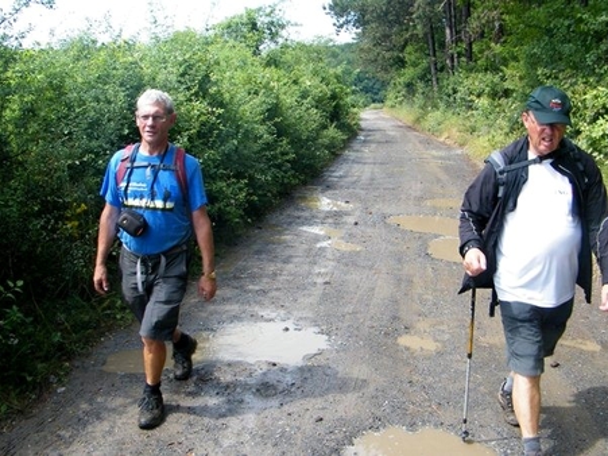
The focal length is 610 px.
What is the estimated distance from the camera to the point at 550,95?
311 cm

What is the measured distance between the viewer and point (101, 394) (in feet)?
14.2

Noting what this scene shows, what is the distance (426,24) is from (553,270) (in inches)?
1355

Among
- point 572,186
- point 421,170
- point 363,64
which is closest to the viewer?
point 572,186

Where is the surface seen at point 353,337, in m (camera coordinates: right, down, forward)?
(0.43, 0.93, 5.15)

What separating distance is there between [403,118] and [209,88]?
32.9 meters

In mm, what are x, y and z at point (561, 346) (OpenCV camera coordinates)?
(2151, 986, 4960)

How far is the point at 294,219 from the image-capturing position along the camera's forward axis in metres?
9.74

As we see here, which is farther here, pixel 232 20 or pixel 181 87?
pixel 232 20

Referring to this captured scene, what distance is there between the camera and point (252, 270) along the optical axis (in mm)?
7051

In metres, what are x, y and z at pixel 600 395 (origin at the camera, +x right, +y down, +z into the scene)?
(2.07, 1.18, 4.14)

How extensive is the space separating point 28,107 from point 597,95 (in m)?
8.33

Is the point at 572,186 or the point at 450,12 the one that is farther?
the point at 450,12

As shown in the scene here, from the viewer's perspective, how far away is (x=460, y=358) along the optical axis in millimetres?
4721

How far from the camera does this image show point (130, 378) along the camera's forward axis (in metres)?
4.54

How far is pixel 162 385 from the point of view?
4356 mm

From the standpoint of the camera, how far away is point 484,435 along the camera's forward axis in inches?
144

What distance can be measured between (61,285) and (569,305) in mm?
4151

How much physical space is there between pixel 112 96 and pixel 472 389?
4756 mm

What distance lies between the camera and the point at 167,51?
28.9 ft

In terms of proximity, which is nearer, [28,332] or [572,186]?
[572,186]

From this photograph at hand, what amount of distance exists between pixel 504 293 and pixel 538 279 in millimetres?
209

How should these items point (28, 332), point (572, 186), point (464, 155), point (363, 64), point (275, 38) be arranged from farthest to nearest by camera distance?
1. point (363, 64)
2. point (275, 38)
3. point (464, 155)
4. point (28, 332)
5. point (572, 186)
